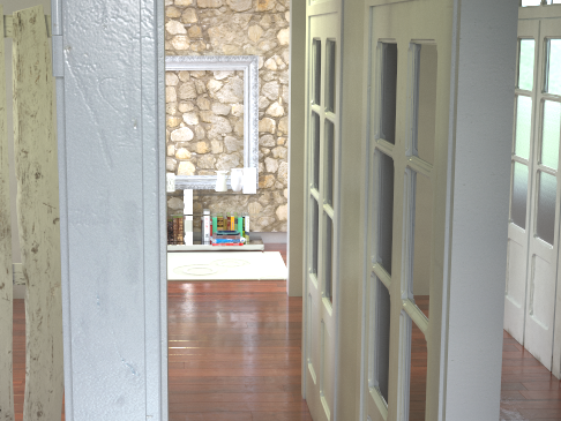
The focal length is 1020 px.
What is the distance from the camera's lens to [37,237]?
413cm

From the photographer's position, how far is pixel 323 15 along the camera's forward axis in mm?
4828

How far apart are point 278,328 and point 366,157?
11.6 feet

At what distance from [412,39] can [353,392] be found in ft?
5.24

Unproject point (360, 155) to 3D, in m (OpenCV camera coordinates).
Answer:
(0.30, -0.21, 3.84)

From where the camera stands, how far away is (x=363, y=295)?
12.4 feet

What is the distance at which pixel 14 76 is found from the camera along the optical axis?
158 inches

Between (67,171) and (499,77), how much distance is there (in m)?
1.50

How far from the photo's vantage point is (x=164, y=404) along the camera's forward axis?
1337 mm

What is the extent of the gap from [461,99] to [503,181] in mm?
228

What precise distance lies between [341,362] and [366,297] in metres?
0.70

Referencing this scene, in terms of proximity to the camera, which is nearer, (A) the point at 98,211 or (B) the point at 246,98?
(A) the point at 98,211

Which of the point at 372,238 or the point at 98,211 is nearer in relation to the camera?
the point at 98,211

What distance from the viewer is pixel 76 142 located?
1.24 metres

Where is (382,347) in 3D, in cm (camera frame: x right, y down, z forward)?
(38, 51, 384)

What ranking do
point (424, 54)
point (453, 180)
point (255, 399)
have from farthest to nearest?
point (424, 54)
point (255, 399)
point (453, 180)

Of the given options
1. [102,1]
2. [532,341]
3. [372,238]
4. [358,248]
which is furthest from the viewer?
[532,341]

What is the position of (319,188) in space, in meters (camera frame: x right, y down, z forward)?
(0.19, -0.11, 5.04)

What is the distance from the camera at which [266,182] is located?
981cm

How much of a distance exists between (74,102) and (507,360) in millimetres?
5568

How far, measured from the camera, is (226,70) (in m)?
9.59

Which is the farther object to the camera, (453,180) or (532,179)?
(532,179)

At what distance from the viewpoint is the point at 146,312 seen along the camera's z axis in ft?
4.25
